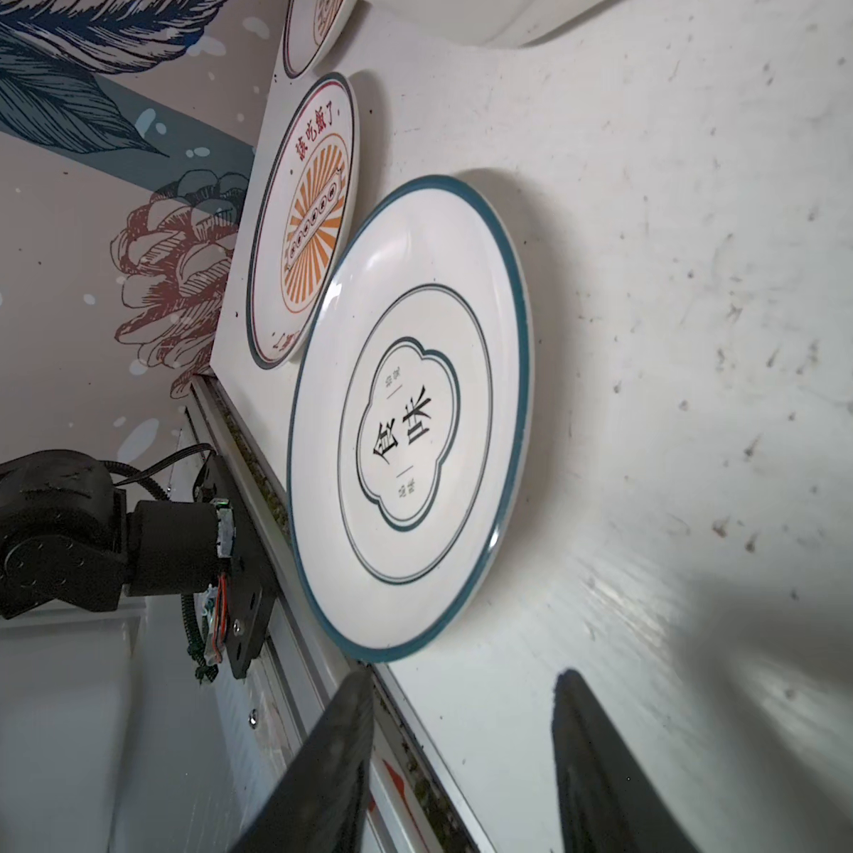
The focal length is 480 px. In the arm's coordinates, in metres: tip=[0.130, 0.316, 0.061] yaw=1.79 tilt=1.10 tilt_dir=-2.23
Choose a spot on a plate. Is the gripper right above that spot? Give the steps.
Plate: at (310, 188)
Spot straight below the gripper: (601, 663)
Error right in the picture: about -0.203 m
Error up in the picture: about 0.266 m
Picture right, in the arm's axes = (cos(yaw), sin(yaw)) = (cos(1.79), sin(1.79)) = (-0.217, 0.976)
Picture up, in the arm's axes = (-sin(yaw), cos(yaw)) = (-0.976, -0.217)
Move = error right * picture right + error up * picture up = -0.203 * (-0.217, 0.976) + 0.266 * (-0.976, -0.217) = (-0.216, -0.256) m
Target = tip + move = (0.130, 0.316) + (-0.216, -0.256) = (-0.086, 0.060) m
Length of the move = sqrt((-0.216)^2 + (-0.256)^2) = 0.335 m
Lined up (within 0.02 m)? 0.335 >= 0.02, so no
